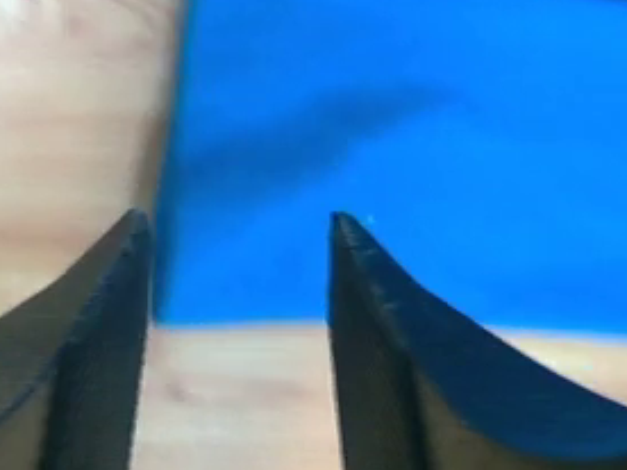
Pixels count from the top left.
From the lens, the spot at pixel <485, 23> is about 0.227 meters away.
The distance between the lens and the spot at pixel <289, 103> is 0.227 meters.
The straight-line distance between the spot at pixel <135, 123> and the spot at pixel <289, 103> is 0.041 meters.
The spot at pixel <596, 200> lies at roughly 0.272 meters from the camera.
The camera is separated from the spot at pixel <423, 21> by 0.223 meters.
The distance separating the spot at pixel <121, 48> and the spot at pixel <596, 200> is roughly 0.148 meters.
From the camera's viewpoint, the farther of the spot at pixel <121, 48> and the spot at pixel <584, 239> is the spot at pixel <584, 239>.
